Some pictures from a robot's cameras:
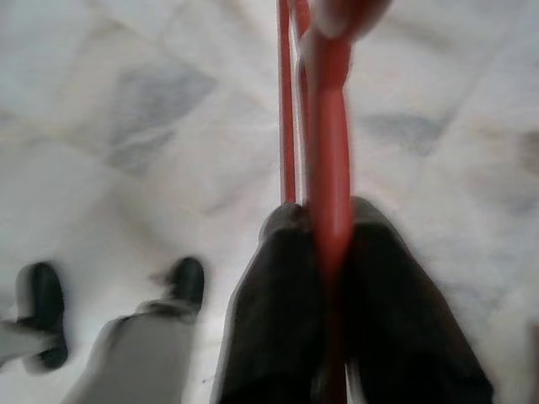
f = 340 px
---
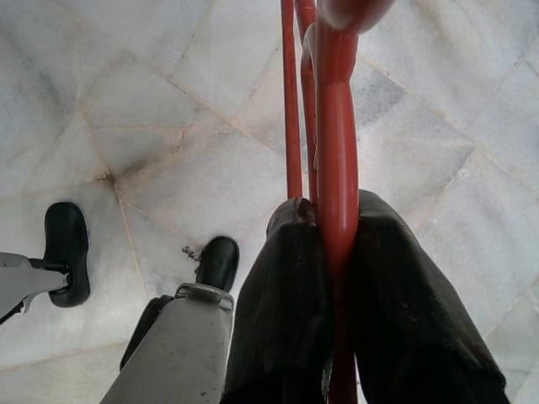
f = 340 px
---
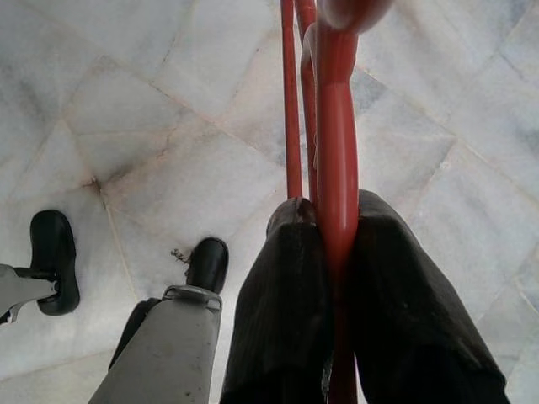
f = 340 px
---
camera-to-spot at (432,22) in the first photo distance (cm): 85.2
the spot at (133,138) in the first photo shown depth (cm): 66.6
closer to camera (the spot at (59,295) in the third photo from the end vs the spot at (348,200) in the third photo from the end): spot at (348,200) in the third photo from the end
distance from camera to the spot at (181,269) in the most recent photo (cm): 66.2
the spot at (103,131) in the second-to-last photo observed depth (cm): 64.6
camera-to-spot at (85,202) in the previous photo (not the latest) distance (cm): 64.8
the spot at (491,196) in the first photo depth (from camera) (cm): 84.6
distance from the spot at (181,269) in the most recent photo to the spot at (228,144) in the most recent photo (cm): 26.0
